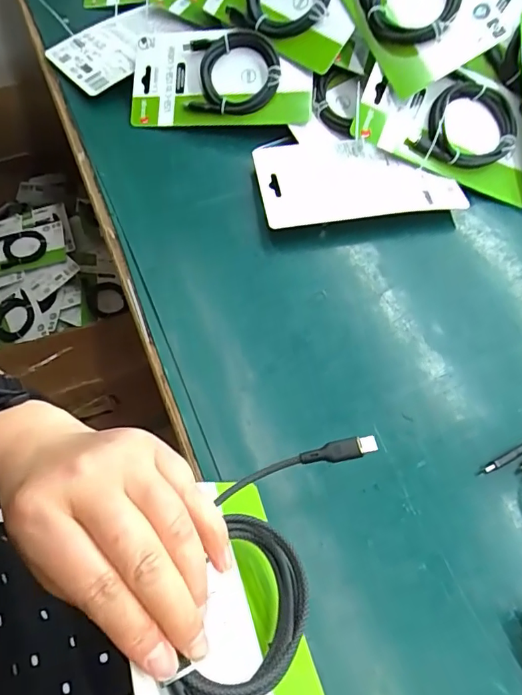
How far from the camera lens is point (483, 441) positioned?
0.351m

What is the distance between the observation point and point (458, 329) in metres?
0.400

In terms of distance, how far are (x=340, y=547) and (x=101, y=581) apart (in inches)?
7.00

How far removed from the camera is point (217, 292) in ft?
1.319

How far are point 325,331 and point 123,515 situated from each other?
0.239 metres

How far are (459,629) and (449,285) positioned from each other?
0.254 meters

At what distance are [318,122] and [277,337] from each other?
0.773 feet

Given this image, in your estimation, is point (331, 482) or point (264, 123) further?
point (264, 123)

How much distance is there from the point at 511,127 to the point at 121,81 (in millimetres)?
386

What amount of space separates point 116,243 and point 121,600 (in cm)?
31.8

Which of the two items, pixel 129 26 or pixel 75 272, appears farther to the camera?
pixel 75 272

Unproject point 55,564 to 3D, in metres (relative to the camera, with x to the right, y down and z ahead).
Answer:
(-0.076, 0.080, 0.183)

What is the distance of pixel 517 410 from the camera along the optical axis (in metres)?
0.361

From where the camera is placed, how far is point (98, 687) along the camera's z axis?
332 mm

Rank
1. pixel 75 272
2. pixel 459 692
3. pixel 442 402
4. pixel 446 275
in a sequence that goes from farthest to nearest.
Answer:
pixel 75 272, pixel 446 275, pixel 442 402, pixel 459 692

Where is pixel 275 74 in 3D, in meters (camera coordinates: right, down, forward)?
(0.014, -0.262, 0.475)

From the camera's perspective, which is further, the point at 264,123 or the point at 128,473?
the point at 264,123

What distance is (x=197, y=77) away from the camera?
20.06 inches

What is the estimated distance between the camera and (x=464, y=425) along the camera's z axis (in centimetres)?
35.7

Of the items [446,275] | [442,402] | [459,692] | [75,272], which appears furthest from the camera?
[75,272]

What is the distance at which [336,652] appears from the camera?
29.0cm

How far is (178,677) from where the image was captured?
19.5 cm

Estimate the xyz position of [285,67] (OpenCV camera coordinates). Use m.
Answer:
(0.025, -0.283, 0.502)
